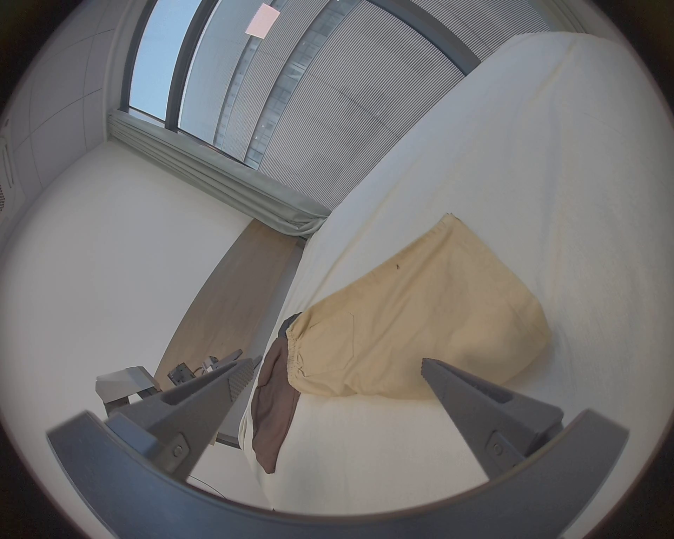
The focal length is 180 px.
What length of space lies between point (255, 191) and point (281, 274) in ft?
2.02

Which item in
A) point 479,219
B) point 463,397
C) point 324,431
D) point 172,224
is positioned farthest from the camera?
point 172,224

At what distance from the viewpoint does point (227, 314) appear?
920mm

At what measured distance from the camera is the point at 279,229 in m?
1.30

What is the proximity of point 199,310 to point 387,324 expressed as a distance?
1.02m

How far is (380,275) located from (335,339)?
0.16 meters

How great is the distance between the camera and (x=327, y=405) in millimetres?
308

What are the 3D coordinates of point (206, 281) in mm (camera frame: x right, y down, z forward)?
(-769, 70, 941)

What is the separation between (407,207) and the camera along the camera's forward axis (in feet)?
1.37

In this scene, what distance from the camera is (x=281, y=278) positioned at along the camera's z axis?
119.7cm

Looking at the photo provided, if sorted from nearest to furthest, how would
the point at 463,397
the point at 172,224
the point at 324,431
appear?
the point at 463,397, the point at 324,431, the point at 172,224

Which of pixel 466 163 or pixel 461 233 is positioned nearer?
pixel 461 233

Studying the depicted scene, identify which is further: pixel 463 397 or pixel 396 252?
pixel 396 252

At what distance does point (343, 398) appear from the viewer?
0.28 metres

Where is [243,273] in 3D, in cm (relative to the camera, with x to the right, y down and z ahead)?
(-58.9, 2.2, 107.9)

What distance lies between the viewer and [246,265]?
43.94 inches

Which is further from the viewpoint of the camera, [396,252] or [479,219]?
[396,252]

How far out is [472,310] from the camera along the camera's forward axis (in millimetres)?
177

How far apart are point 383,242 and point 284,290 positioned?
0.88m

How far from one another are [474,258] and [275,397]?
577mm

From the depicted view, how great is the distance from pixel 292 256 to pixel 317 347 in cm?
102.6

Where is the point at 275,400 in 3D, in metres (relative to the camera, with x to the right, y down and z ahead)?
(-0.173, 0.373, 0.438)

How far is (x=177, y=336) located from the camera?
2.397ft
